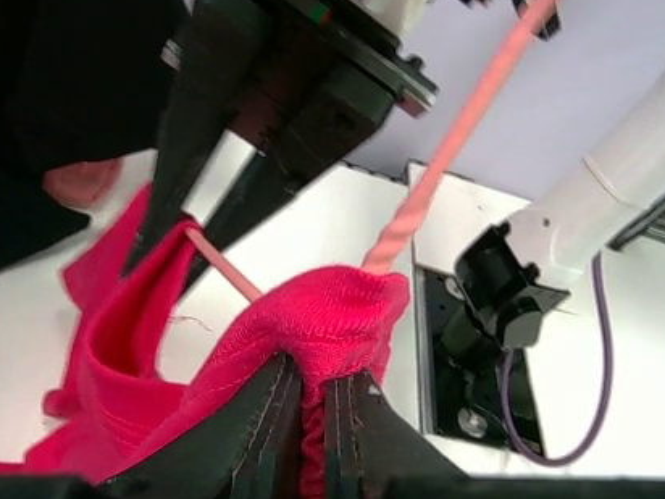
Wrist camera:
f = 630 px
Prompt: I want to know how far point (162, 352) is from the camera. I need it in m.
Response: 0.510 m.

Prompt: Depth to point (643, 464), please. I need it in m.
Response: 0.606 m.

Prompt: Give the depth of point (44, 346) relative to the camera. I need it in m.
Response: 0.479 m.

